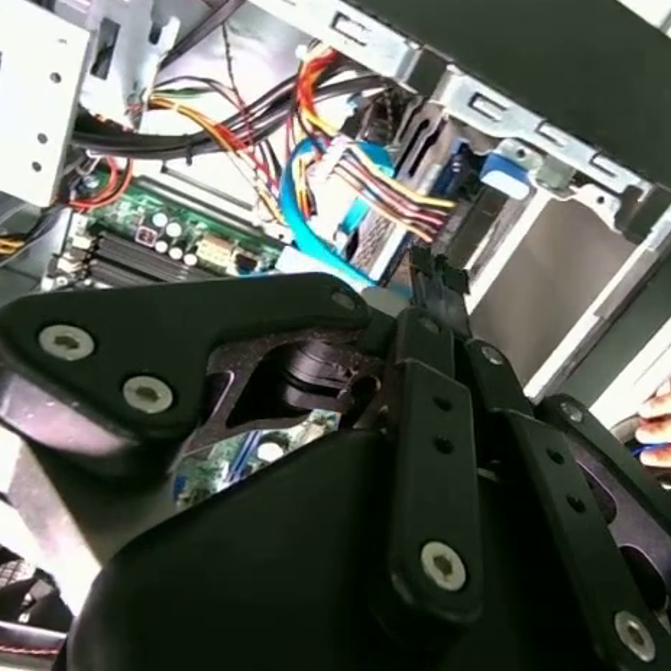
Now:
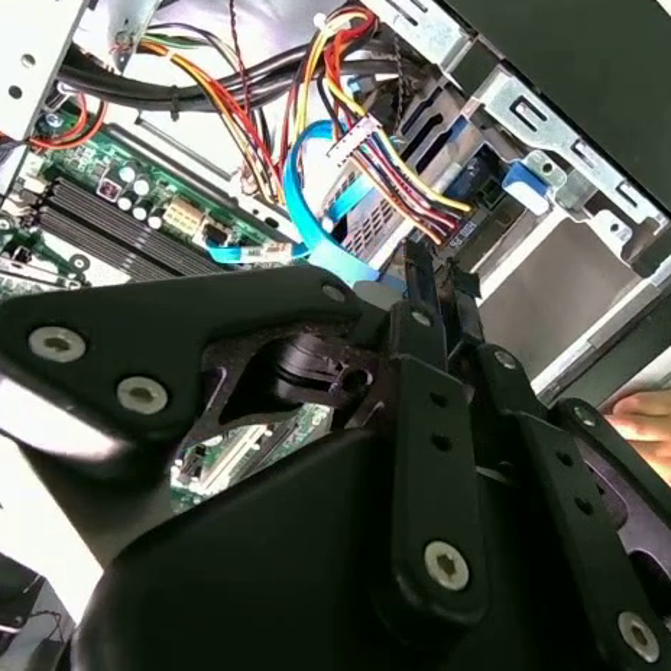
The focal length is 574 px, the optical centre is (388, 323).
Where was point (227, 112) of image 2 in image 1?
[232, 150]
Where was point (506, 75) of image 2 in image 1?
[459, 76]
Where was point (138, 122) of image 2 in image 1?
[163, 171]
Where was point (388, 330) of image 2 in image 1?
moved
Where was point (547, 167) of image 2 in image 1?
[520, 152]
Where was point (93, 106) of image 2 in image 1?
[121, 163]
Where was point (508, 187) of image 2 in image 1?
[485, 178]
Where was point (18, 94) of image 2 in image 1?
[38, 168]
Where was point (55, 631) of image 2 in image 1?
hidden
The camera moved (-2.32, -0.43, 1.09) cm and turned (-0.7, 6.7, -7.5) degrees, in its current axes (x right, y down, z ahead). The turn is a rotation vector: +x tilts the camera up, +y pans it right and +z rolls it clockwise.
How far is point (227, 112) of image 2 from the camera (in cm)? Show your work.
Same point in image 1: (232, 150)
Lens distortion: small
Corrected for the turn = (232, 150) rotated by (0.7, -6.7, 7.5) degrees = (182, 111)
Parallax in x = 182 - 227 = -45 px
Pixels from centre = 182 - 388 = -206 px
Depth = (focal length × move right - pixels from centre × move ahead) / parallax = (574 × (-2.32) - (-206) × 1.09) / (-45) = (-1331.68 - (-224.54)) / (-45) = -1107.14 / (-45) = 24.6 cm
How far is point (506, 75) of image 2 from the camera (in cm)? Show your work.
Same point in image 1: (459, 76)
Lens distortion: small
Corrected for the turn = (459, 76) rotated by (0.7, -6.7, 7.5) degrees = (424, 77)
Parallax in x = 424 - 506 = -82 px
Pixels from centre = 424 - 388 = 36 px
Depth = (focal length × move right - pixels from centre × move ahead) / parallax = (574 × (-2.32) - 36 × 1.09) / (-82) = (-1331.68 - 39.24) / (-82) = -1370.92 / (-82) = 16.7 cm
